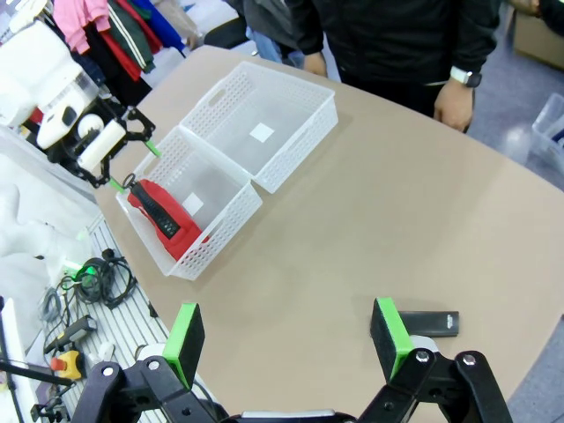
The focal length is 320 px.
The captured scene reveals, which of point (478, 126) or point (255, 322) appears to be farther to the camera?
point (478, 126)

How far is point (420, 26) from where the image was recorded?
508mm

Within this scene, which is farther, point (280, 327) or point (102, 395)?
point (280, 327)

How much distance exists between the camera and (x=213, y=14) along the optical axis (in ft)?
11.104

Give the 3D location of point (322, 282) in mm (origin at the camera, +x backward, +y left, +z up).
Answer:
(-468, -58, -98)

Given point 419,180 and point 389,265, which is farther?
point 419,180

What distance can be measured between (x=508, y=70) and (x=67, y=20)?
2.560 meters

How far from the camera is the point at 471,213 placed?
419 millimetres

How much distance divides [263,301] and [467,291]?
0.999ft

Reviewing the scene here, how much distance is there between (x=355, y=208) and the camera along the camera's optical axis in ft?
1.640

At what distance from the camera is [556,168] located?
1163mm

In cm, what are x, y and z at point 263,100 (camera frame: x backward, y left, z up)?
(-70.2, 4.3, 26.5)

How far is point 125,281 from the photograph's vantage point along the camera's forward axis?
2.697 ft

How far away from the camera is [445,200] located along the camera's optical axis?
0.445 metres

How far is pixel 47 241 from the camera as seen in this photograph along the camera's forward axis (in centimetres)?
78.2

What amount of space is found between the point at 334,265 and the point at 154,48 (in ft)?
6.406

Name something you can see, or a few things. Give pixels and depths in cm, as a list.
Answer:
- small black stapler [433,323]: 35.1 cm
- table [353,229]: 48.6 cm
- white label [262,132]: 65.7 cm

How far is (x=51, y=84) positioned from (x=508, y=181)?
2.287ft
